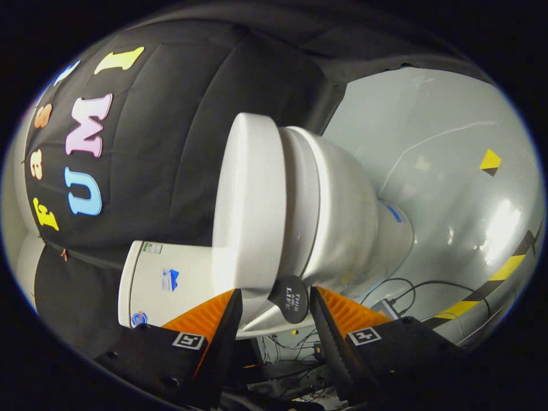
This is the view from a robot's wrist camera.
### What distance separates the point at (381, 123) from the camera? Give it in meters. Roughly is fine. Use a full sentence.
The estimated depth of the point at (381, 123) from the camera is 0.46 meters.

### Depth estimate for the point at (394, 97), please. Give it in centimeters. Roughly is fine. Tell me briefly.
The point at (394, 97) sits 40 centimeters from the camera.

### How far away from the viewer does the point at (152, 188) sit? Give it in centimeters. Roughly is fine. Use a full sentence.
From the viewpoint of this photo, the point at (152, 188) is 72 centimeters away.

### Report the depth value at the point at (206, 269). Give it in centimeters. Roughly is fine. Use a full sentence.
Relative to the camera, the point at (206, 269) sits at a depth of 44 centimeters.

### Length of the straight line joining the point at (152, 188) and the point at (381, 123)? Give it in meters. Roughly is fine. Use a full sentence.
Taking depth into account, the point at (152, 188) and the point at (381, 123) are 0.94 meters apart.

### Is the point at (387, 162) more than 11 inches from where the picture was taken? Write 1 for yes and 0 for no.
1

